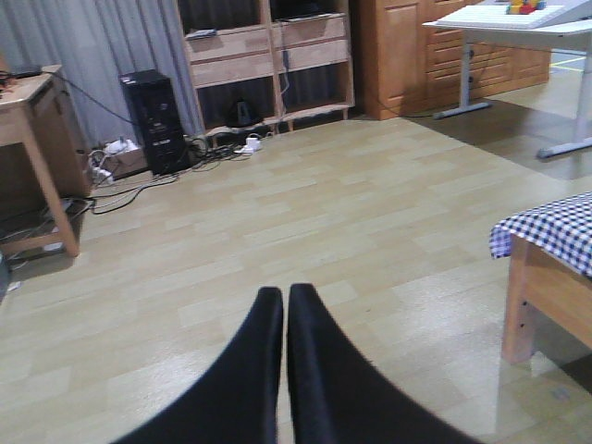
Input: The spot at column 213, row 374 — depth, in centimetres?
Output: The camera sees the spot at column 213, row 374 at a depth of 7.7 cm.
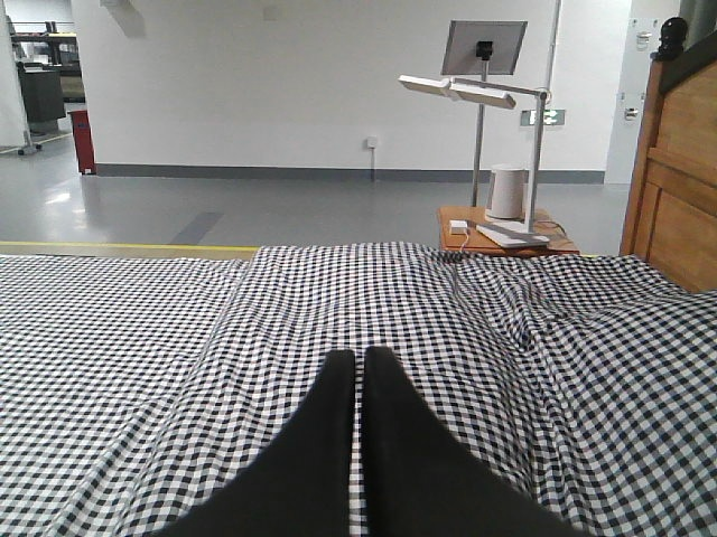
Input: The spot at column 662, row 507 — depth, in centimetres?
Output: The camera sees the spot at column 662, row 507 at a depth of 62.4 cm.
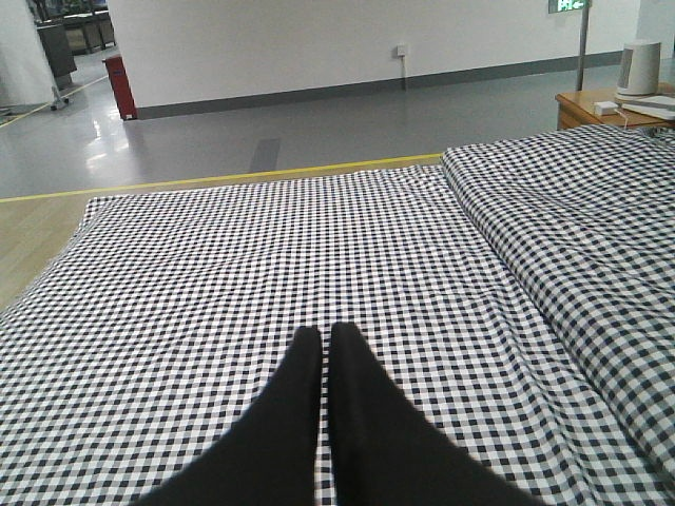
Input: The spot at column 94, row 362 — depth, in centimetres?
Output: The camera sees the spot at column 94, row 362 at a depth of 81.3 cm.
